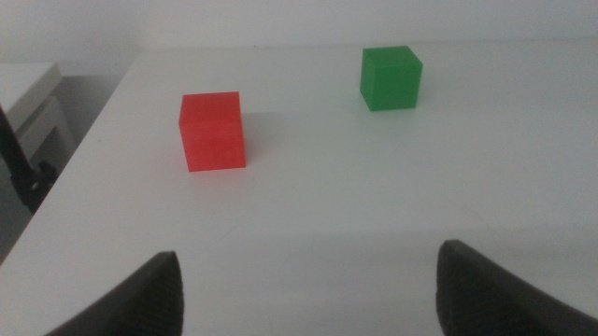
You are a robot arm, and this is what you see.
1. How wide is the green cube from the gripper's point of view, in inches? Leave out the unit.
2.5
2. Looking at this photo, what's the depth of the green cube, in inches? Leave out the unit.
16.8
